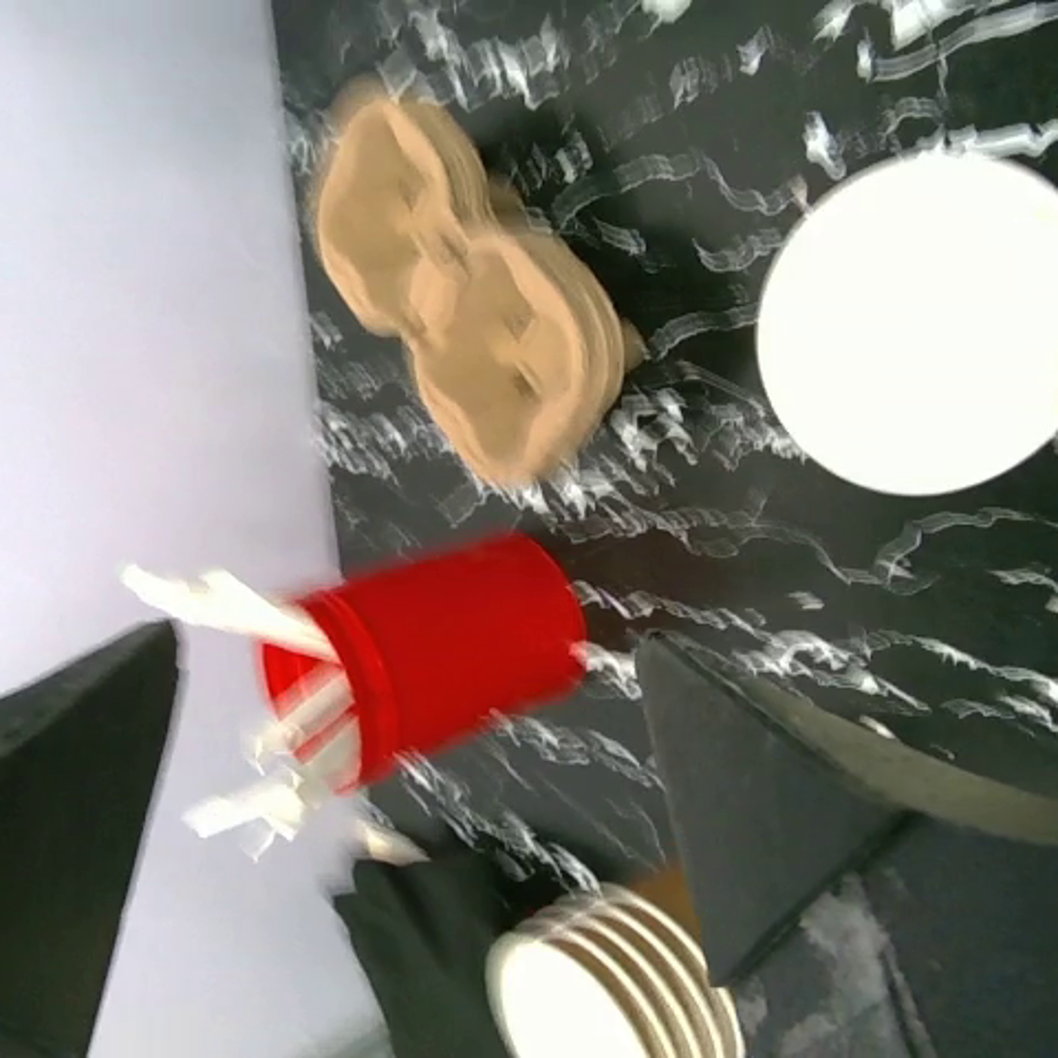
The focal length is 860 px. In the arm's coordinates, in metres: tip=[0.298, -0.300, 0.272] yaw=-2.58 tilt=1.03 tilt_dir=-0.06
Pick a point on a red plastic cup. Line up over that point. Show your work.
Red plastic cup: at (455, 638)
Where the gripper would land: (882, 497)
Error right in the picture ≈ -0.202 m
Error up in the picture ≈ -0.128 m
Picture right, in the arm's axes = (cos(yaw), sin(yaw)) = (cos(-2.58), sin(-2.58)) = (-0.846, -0.533)
Picture up, in the arm's axes = (-sin(yaw), cos(yaw)) = (0.533, -0.846)
Move = error right × picture right + error up × picture up = -0.202 × (-0.846, -0.533) + (-0.128) × (0.533, -0.846) = (0.103, 0.216) m
New position = tip + move = (0.298, -0.300) + (0.103, 0.216) = (0.401, -0.084) m
Distance to move = √(0.103² + 0.216²) = 0.239 m
Lined up to begin with (within 0.02 m)? 0.239 ≥ 0.02, so no
